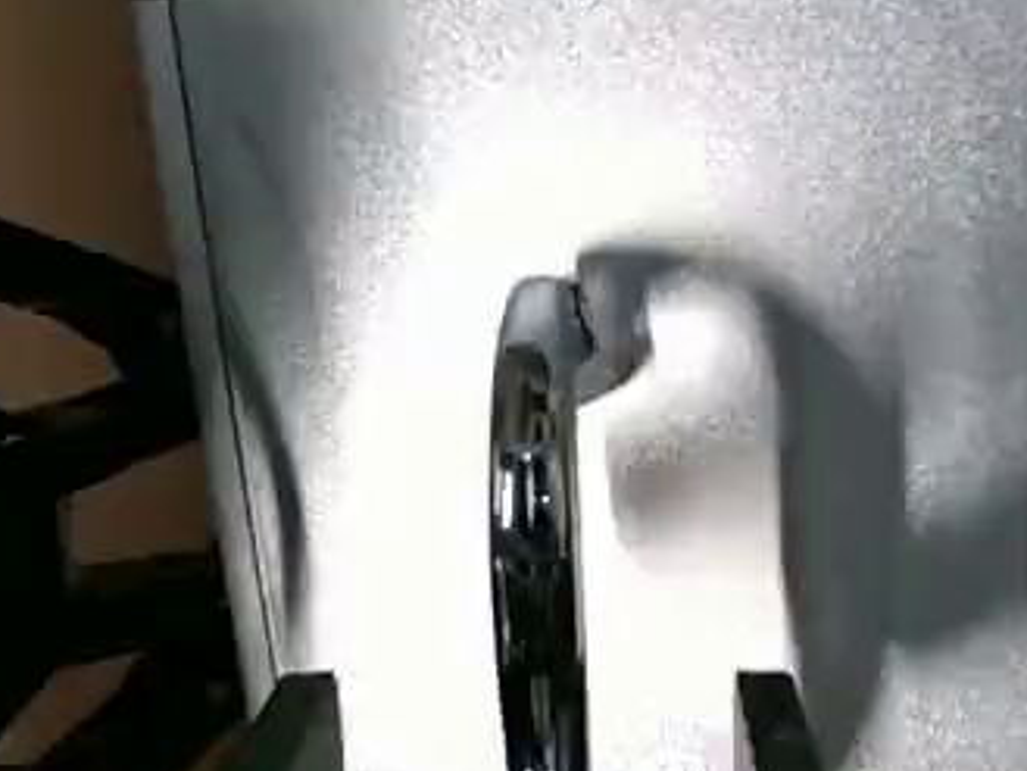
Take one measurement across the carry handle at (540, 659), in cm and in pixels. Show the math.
True size ~ 1.1 cm
Endpoints: (497, 661), (584, 658)
Size in pixels = sqrt((584 - 497)**2 + (661 - 658)**2) = 87 px
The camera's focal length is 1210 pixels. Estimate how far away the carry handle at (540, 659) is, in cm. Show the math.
Depth = focal length * true size / size in pixels = 1210 * 1.1 / 87 = 15.3 cm
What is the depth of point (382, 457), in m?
0.199
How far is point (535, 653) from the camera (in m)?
0.147
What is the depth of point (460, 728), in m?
0.207
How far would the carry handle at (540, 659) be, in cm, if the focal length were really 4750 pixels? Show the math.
Depth = focal length * true size / size in pixels = 4750 * 1.1 / 87 = 60.1 cm
